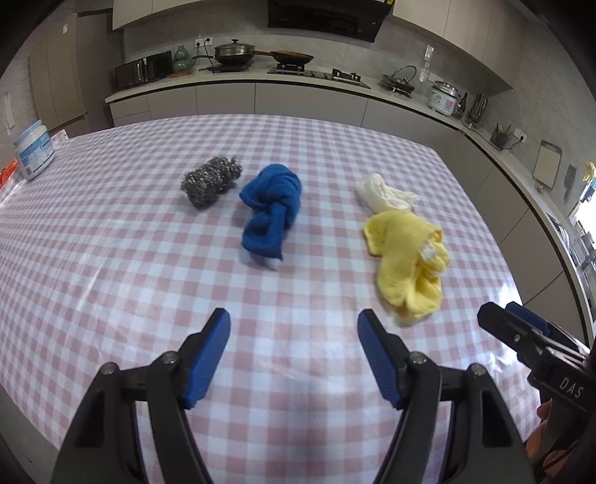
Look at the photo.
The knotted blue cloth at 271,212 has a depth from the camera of 8 inches.
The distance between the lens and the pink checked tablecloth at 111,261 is 8 inches.
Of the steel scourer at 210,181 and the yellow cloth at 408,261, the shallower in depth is the yellow cloth.
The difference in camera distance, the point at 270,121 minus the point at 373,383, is 11 inches.
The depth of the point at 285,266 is 9 inches.
